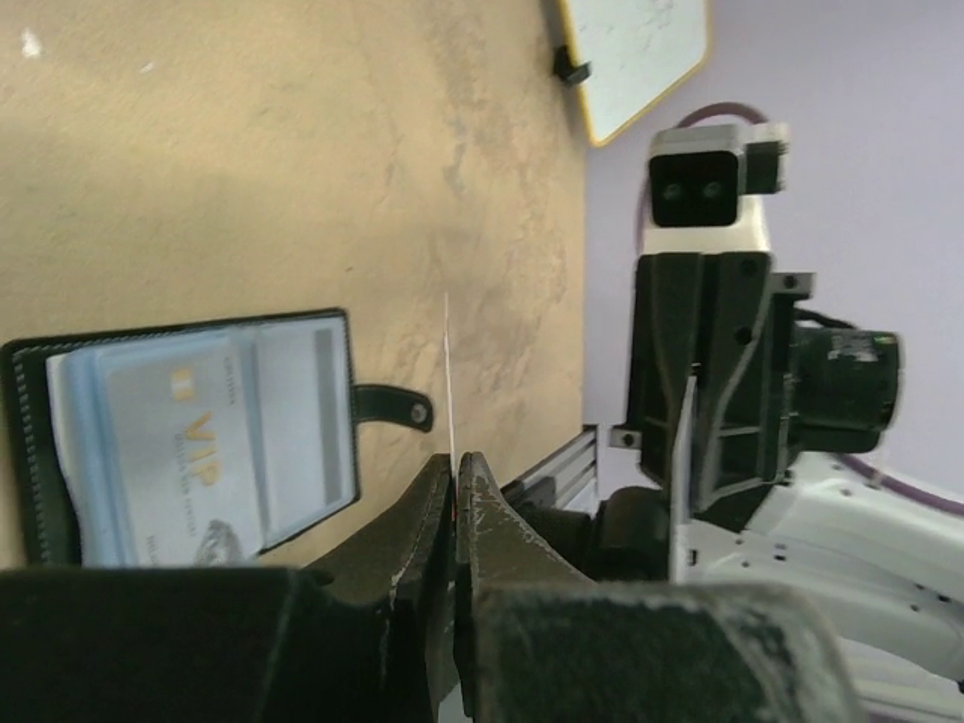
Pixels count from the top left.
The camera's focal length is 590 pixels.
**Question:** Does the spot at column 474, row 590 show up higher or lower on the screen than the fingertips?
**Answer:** Lower.

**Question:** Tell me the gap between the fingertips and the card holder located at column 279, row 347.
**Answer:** Approx. 13.6 cm.

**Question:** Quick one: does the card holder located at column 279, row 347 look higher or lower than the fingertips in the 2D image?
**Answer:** Higher.

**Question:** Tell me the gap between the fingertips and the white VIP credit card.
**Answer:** Approx. 11.5 cm.

